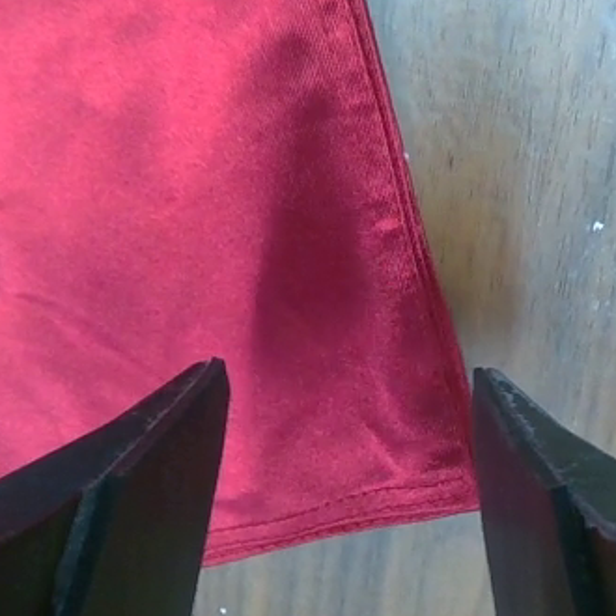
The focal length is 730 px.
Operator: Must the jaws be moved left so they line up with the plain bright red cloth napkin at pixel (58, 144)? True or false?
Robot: True.
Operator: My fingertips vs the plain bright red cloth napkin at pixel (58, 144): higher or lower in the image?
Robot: The fingertips are lower in the image.
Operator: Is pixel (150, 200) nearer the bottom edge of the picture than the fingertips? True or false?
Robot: False.
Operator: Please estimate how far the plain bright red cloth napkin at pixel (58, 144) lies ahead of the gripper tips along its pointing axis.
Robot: Still 58 mm.
